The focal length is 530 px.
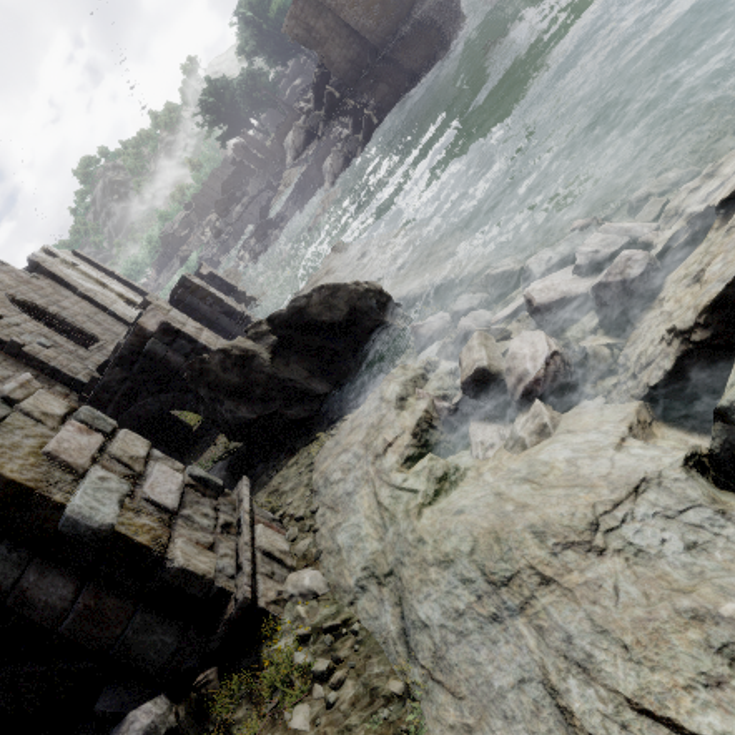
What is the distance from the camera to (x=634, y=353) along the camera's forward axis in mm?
4860

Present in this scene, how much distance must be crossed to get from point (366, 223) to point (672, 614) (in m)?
18.1

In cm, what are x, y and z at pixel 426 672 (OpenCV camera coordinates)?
(39, 212, 393)

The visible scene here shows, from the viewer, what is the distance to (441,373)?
7.02 meters

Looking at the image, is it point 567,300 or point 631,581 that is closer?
point 631,581

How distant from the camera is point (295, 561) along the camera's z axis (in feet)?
20.7

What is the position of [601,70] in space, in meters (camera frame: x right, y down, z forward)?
(4.84, -6.26, 11.39)

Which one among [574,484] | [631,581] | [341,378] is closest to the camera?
[631,581]

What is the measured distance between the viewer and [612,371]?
5263mm

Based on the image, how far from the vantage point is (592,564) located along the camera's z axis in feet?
10.8

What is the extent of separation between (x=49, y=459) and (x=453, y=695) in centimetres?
402

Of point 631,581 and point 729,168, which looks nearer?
point 631,581

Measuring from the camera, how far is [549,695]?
304cm

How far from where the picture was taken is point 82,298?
2144 centimetres

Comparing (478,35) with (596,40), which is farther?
(478,35)

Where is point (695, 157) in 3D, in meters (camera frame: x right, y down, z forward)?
(4.01, -2.62, 6.89)

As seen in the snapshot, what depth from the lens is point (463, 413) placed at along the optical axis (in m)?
6.24

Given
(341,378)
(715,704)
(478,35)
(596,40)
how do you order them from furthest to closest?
1. (478,35)
2. (596,40)
3. (341,378)
4. (715,704)

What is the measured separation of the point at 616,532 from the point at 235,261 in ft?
155

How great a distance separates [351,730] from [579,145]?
9.64 m

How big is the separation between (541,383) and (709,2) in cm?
884

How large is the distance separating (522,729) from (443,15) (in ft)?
104

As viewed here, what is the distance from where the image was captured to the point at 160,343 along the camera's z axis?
1281 centimetres
